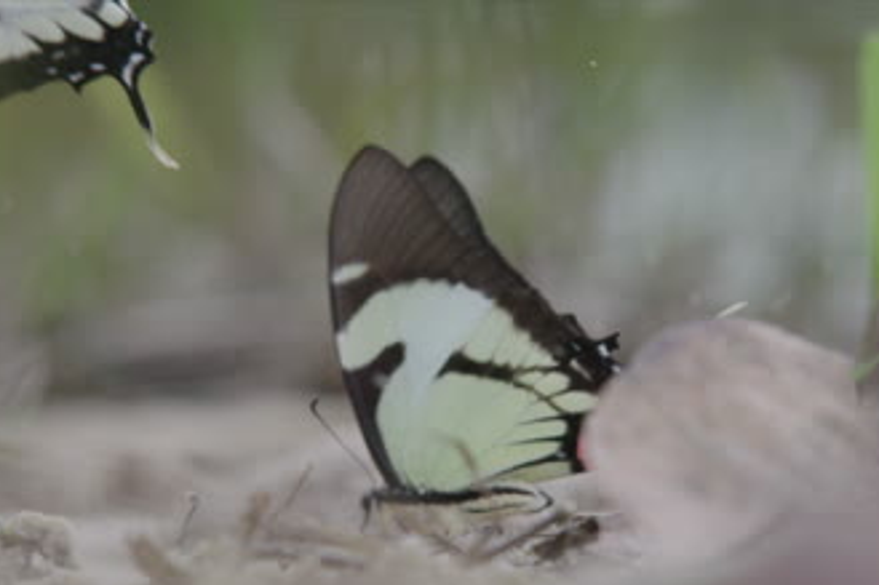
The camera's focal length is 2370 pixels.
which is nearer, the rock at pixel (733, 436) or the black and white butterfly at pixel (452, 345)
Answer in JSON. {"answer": "rock"}
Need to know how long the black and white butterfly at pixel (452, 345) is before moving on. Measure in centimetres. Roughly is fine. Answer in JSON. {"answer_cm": 4}
